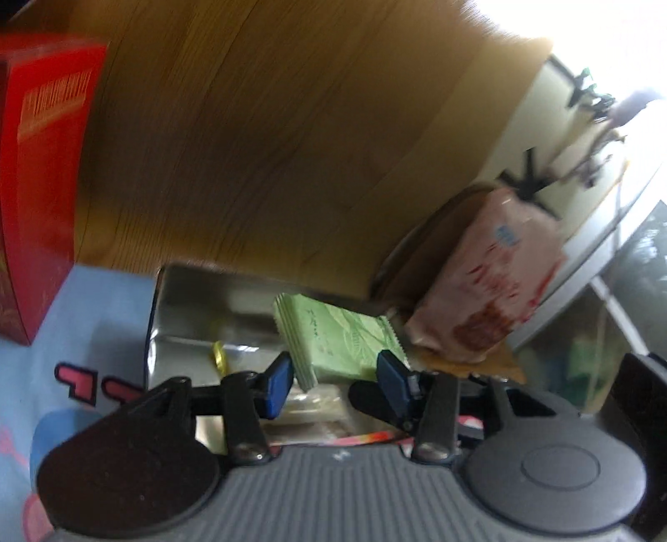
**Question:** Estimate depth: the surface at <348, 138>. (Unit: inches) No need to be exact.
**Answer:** 9 inches

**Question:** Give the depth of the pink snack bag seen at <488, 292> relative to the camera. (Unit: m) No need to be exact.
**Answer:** 0.35 meters

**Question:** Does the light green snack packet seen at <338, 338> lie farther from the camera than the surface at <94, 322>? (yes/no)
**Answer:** no

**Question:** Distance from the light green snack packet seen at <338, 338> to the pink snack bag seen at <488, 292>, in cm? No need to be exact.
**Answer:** 27 centimeters

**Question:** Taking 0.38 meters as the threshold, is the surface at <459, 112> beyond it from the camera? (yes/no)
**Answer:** no

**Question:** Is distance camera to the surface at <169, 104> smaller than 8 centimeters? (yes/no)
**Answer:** no

